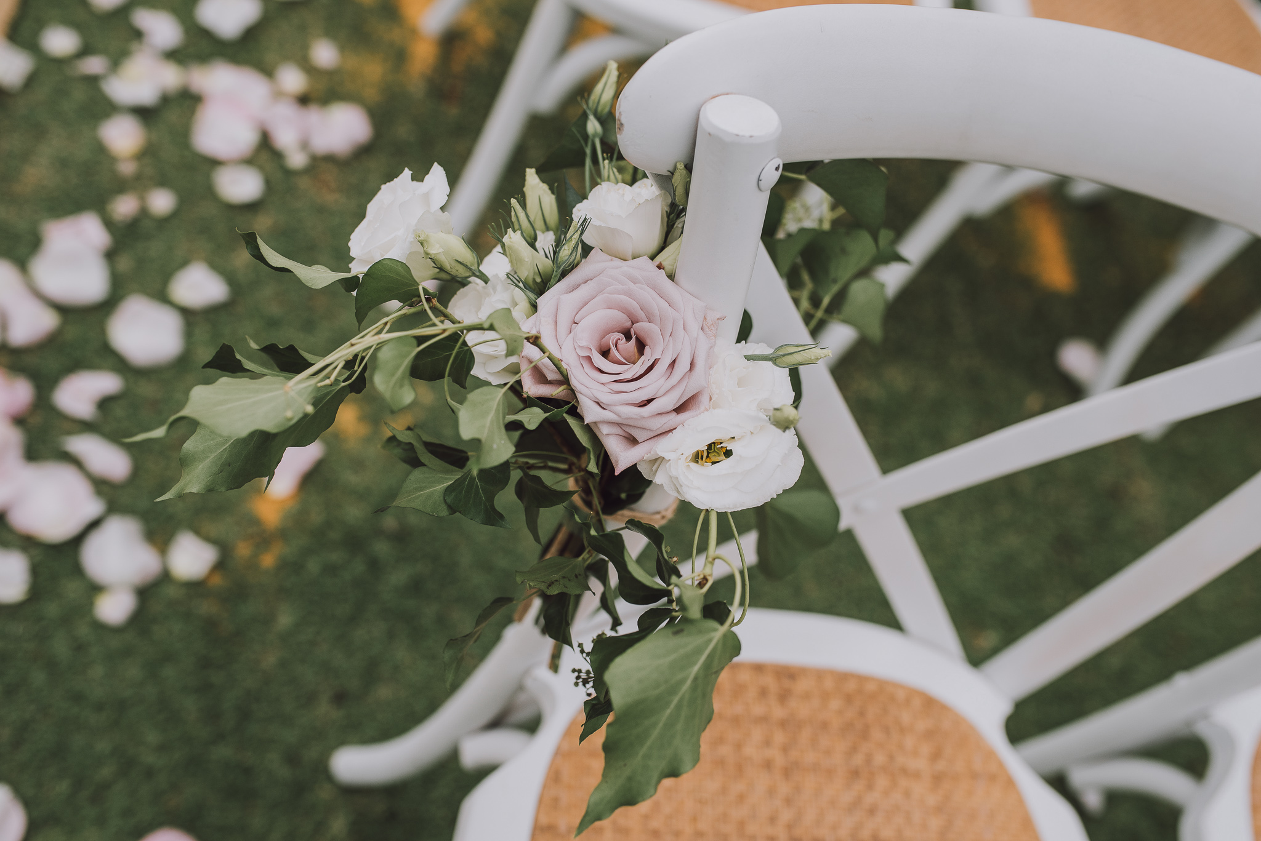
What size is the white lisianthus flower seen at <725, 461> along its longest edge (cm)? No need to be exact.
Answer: 6 cm
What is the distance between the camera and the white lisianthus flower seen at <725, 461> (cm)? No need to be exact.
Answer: 36 cm
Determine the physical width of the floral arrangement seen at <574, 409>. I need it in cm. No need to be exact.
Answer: 24 cm
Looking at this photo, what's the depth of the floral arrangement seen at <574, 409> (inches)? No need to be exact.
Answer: 16 in
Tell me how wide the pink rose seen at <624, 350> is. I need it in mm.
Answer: 69 mm
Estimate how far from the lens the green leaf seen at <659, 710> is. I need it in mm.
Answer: 360 mm
